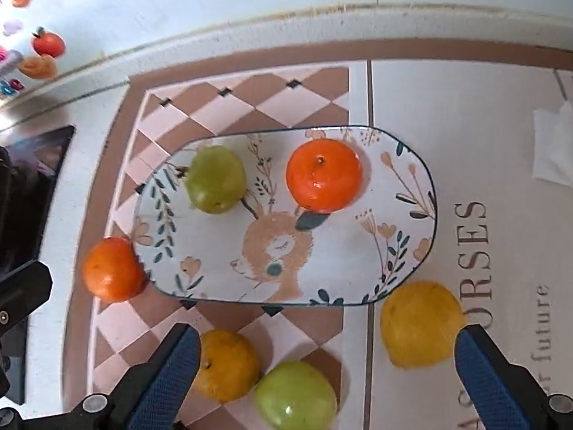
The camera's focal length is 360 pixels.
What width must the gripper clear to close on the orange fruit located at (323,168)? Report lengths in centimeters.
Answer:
6.0 centimeters
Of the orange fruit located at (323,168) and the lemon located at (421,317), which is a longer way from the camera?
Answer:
the orange fruit
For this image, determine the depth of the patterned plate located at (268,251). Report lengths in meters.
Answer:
0.310 meters
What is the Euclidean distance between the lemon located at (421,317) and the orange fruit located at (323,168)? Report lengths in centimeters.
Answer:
13.1 centimeters
